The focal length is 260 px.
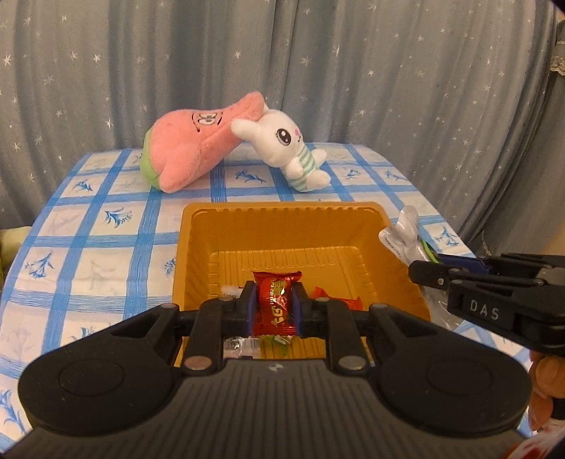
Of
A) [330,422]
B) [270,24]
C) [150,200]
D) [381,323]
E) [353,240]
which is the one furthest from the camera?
[270,24]

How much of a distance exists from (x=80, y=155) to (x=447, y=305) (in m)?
0.82

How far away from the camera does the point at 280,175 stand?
0.52 m

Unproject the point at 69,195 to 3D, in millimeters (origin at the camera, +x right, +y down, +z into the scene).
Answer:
(-409, -54, 402)

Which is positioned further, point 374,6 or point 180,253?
point 374,6

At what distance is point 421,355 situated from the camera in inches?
2.23

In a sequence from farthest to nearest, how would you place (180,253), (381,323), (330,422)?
(180,253), (381,323), (330,422)

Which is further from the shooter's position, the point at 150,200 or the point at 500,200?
the point at 500,200

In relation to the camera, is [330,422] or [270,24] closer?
[330,422]

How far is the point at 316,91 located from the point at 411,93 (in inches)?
12.72

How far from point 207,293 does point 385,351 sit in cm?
25.6

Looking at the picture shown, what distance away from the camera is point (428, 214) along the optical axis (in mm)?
478

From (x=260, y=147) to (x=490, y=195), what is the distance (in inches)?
50.14

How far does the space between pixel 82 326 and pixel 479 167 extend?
132.0 cm

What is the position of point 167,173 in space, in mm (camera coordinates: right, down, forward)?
(-159, -73, 362)

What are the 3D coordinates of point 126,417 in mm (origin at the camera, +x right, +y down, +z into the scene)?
(-31, 40, 36)

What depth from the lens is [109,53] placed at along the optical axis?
423 millimetres

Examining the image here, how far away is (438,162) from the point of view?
92.9 centimetres

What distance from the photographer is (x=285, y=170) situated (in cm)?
43.4

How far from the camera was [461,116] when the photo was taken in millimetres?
774

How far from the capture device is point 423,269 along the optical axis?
0.601 feet

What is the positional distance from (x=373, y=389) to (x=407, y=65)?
82.8 cm

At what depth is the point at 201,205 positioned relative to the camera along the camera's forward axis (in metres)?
0.32
